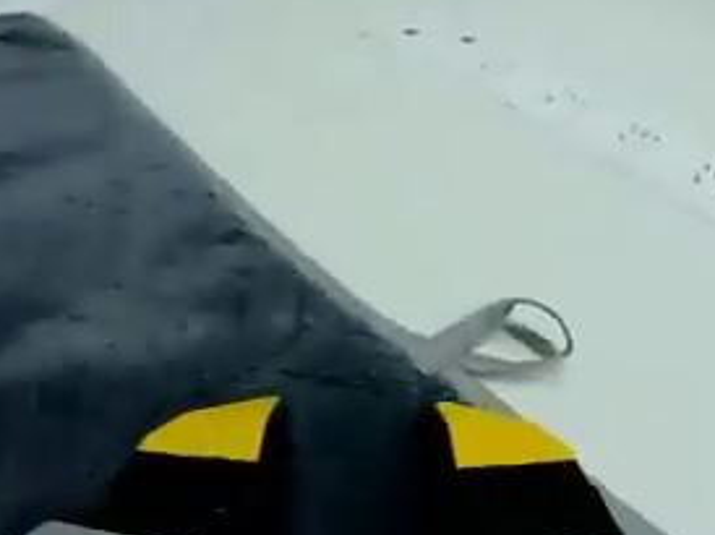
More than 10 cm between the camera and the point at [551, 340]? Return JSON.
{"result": true}
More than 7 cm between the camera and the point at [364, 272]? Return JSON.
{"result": true}
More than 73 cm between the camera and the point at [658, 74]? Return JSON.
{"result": false}
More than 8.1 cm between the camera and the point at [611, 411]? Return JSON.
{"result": true}
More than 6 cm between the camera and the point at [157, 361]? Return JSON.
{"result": true}
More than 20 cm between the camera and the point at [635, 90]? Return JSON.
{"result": true}
